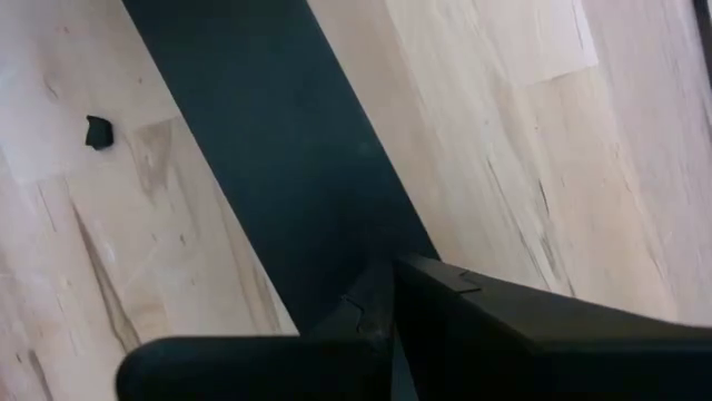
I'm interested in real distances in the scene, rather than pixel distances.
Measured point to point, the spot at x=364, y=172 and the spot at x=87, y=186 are 12.6 centimeters apart.
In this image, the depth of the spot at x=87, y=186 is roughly 15.5 centimeters.
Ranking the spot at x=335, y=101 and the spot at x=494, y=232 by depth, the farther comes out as the spot at x=494, y=232.
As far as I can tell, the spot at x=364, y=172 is 11.6 centimeters from the camera.
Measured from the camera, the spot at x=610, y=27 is 16.6 centimeters away.
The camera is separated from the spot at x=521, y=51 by 16.4 centimeters.
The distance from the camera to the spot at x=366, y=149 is 11.6 centimeters.
